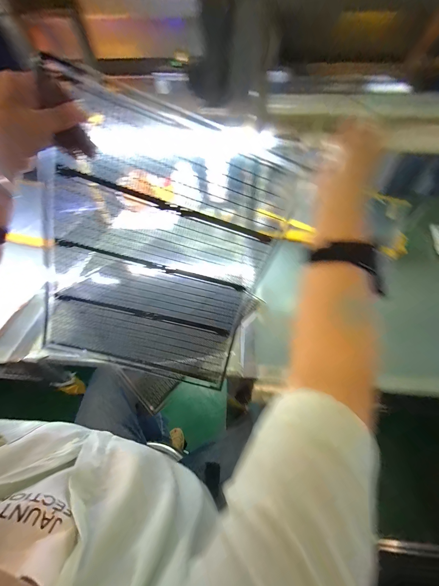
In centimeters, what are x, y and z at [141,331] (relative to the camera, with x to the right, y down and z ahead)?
(-15.4, 7.5, 45.0)

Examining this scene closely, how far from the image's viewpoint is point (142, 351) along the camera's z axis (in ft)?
1.505

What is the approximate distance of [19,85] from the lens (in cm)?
25.3

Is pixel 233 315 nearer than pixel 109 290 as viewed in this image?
No

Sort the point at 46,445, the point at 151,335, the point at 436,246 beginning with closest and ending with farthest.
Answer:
1. the point at 46,445
2. the point at 151,335
3. the point at 436,246

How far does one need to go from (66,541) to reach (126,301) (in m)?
0.313

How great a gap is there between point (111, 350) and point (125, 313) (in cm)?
8.4

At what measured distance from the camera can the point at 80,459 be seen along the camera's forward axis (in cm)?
22.6

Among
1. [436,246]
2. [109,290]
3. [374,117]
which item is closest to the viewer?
[109,290]

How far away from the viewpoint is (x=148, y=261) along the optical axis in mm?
385

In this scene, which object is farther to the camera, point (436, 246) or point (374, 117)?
point (436, 246)

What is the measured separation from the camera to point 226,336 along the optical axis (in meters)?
0.474

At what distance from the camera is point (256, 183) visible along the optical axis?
13.16 inches

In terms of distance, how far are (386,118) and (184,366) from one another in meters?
0.794

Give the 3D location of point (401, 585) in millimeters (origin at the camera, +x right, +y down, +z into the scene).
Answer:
(373, 598, 465)

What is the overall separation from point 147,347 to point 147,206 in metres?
0.269

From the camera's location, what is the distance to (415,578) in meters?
0.472

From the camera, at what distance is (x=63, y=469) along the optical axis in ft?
0.698

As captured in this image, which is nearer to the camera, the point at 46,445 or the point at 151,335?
the point at 46,445

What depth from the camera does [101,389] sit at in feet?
2.084

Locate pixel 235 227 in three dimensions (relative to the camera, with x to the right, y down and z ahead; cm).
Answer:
(2.7, -10.5, 36.7)

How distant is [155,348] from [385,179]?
6.960 feet

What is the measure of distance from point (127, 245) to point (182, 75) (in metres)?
1.773
